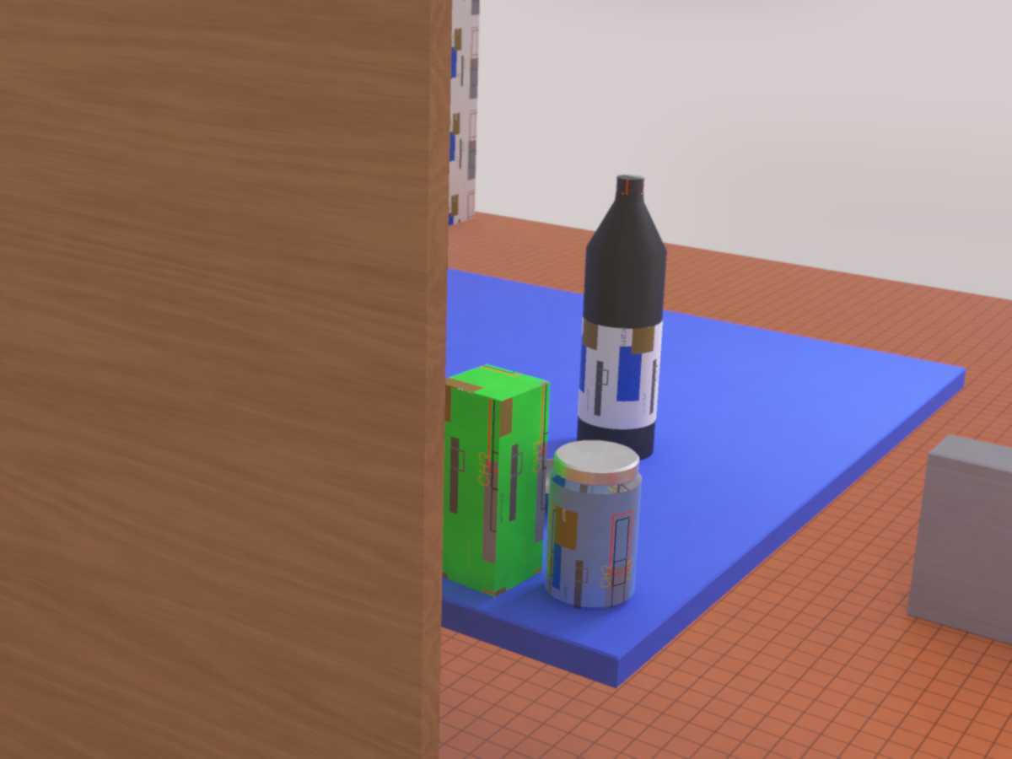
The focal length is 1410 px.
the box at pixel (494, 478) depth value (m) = 1.22
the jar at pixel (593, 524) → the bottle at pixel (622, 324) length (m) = 0.37
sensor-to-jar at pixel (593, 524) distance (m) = 1.20
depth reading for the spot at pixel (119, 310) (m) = 0.96
